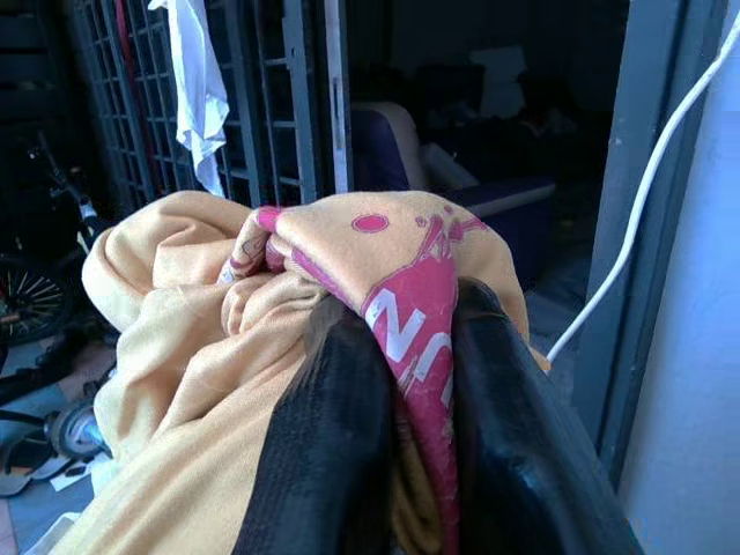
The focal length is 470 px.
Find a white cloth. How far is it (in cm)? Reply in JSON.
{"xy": [201, 91], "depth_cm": 106.7}
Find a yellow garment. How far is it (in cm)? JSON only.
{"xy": [212, 324], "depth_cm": 12.0}
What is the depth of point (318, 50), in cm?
102.9
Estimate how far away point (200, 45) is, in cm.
101.7
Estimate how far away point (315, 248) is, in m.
0.077
